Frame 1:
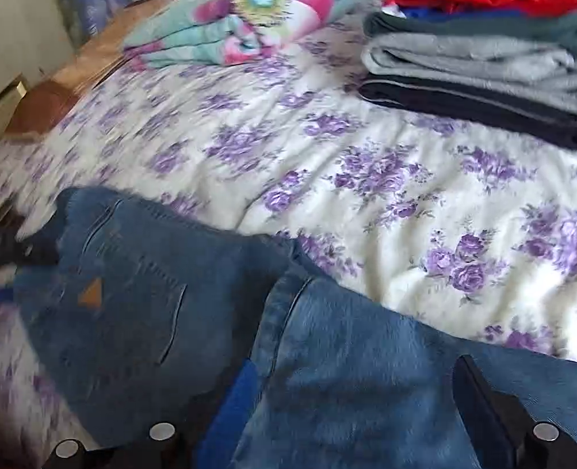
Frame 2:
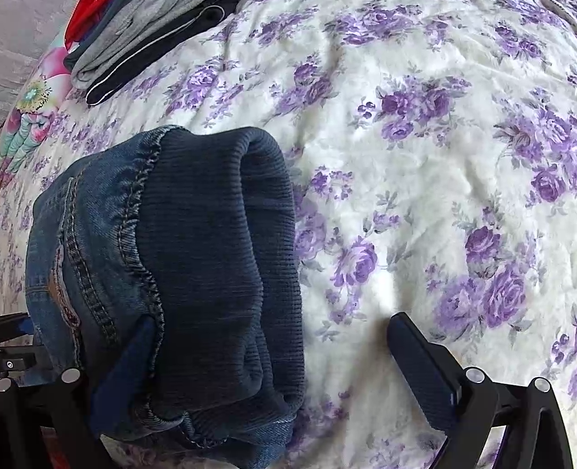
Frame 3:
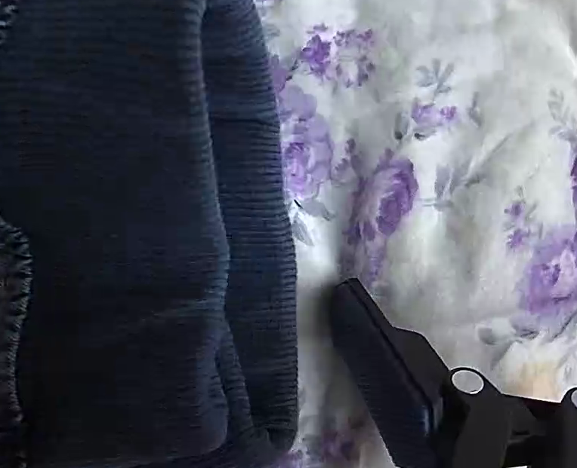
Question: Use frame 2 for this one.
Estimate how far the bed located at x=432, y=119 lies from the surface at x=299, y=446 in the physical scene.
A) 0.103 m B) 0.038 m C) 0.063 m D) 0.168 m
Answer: D

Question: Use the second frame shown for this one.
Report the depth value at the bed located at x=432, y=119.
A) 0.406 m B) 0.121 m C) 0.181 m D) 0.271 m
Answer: B

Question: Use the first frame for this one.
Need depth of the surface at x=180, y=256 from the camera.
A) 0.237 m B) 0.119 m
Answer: A

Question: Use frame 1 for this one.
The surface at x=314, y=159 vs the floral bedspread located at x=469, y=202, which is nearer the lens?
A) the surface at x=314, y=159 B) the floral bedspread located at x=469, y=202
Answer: B

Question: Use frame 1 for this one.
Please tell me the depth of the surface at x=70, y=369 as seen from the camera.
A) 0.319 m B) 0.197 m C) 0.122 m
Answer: B

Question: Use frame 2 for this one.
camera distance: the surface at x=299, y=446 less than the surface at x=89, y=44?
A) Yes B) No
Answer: A

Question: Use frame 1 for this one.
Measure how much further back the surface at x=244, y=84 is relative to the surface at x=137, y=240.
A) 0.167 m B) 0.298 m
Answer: A

